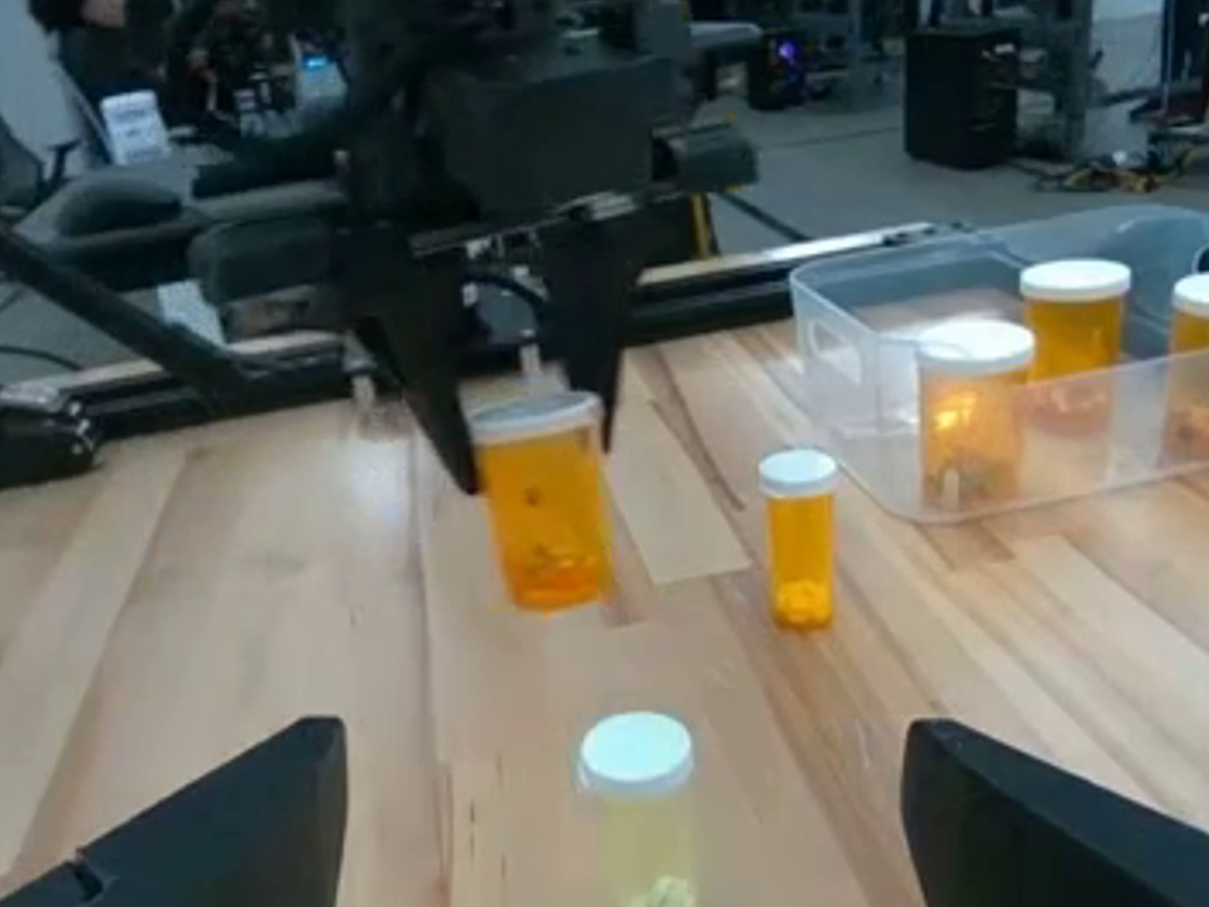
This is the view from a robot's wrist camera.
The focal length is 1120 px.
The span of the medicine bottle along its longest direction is 7.7 cm.
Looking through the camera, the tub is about 45.0 cm away.
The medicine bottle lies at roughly 37.5 cm from the camera.
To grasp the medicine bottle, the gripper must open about 3.9 cm.
